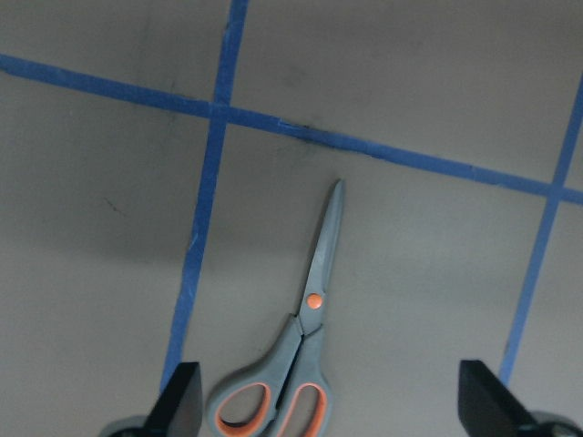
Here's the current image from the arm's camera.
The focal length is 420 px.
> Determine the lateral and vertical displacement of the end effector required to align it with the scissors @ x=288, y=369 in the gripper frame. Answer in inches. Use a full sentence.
In the gripper frame, pointing the fingers straight at the scissors @ x=288, y=369 calls for a shift of 0.6 in to the left and 2.2 in down.
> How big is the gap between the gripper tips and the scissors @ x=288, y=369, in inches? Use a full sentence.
The gap from the gripper tips to the scissors @ x=288, y=369 is around 5.3 in.
